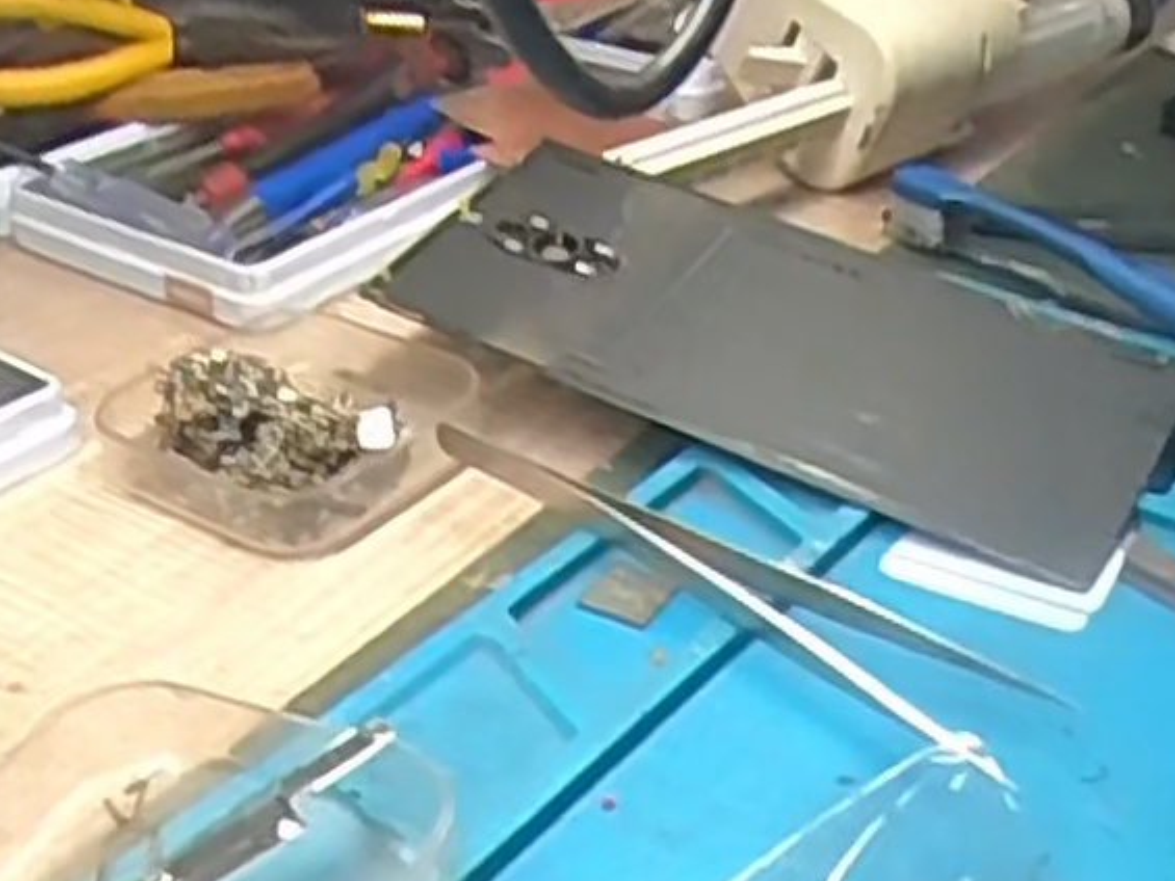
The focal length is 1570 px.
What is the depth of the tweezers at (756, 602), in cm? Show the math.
Edge pixels: (438, 445), (994, 759)
Actual span across the line of sight ≈ 11.1 cm
Apparent span = √((994 − 438)² + (759 − 445)²) = 639 px
Distance = focal length × actual span ÷ apparent span = 1570 × 11.1 ÷ 639 = 27.3 cm
